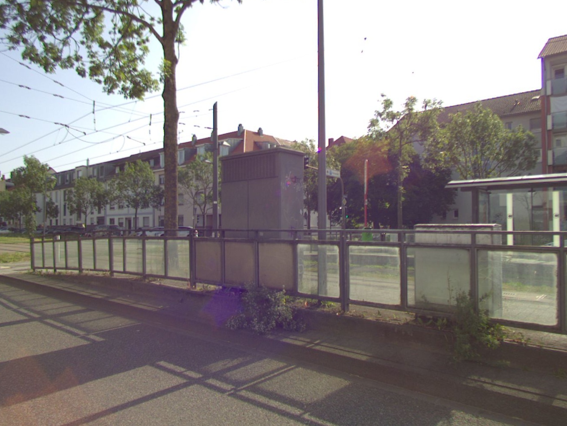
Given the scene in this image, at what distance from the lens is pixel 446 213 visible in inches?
1624

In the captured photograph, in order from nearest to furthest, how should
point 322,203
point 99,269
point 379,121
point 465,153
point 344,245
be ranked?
1. point 344,245
2. point 322,203
3. point 99,269
4. point 379,121
5. point 465,153

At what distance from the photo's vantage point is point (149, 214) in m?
63.1

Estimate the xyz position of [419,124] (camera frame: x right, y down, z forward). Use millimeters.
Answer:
(5247, -3340, 17036)

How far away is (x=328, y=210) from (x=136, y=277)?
14.3 feet

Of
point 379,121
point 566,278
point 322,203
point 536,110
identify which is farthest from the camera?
point 536,110

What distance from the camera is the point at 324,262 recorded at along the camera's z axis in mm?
5470

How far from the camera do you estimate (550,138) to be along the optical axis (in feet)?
113

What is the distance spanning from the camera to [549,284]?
13.1ft

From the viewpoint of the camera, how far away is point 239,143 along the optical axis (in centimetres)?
5466

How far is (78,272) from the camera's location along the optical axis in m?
10.5

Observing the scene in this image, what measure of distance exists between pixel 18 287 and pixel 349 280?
7.63 meters

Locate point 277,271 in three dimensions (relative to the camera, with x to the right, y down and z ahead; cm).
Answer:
(-9, 77, 578)

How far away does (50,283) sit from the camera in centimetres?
922

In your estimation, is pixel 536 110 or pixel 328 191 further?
pixel 536 110

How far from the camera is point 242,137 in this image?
56324 mm

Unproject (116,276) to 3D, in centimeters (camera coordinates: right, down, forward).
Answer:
(-346, 127, 855)

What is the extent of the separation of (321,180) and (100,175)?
7654 cm

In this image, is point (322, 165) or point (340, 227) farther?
point (322, 165)

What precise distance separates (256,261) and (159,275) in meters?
2.35

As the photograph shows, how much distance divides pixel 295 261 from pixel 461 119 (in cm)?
2367

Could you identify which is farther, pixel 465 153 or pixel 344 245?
pixel 465 153

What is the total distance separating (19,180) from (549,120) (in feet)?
152
